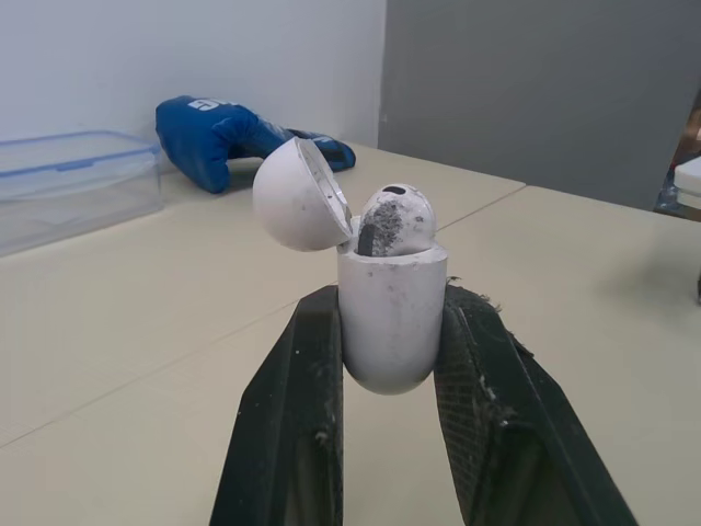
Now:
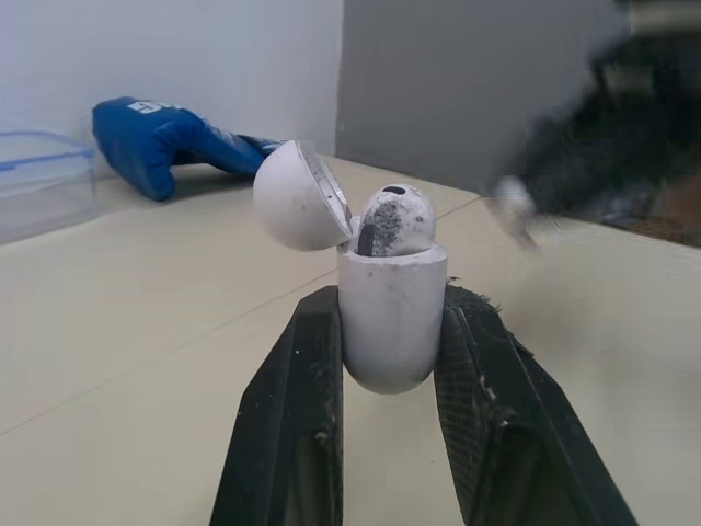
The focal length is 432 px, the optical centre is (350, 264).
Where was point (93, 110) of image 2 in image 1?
[156, 109]
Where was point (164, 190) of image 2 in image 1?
[220, 182]
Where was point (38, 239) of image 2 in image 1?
[112, 229]
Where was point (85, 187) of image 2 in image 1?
[151, 182]
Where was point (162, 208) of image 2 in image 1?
[219, 200]
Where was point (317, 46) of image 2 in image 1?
[361, 39]
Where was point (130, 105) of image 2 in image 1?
[190, 104]
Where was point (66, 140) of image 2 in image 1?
[133, 138]
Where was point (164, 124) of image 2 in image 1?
[222, 120]
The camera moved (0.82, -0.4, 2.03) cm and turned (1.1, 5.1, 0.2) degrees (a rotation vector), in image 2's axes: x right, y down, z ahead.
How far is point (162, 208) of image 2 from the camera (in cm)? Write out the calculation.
Match in image 1: (219, 200)
Lens distortion: small
Corrected for the turn = (219, 200) rotated by (-1.1, -5.1, -0.2) degrees = (176, 207)
Disparity in x = 176 − 162 = 14 px
Pixels from centre = 176 − 350 = -174 px
Depth = (focal length × move right − pixels from centre × move ahead) / disparity = (432 × 0.82 − (-174) × 2.03) / 14 = (354.24 − (-353.22)) / 14 = 707.46 / 14 = 50.5 cm
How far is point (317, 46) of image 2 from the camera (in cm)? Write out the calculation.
Match in image 1: (361, 39)
Lens distortion: small
Corrected for the turn = (361, 39) rotated by (-1.1, -5.1, -0.2) degrees = (322, 49)
Disparity in x = 322 − 317 = 5 px, too small to triangulate
Depth by eye ≈ 79.9 cm
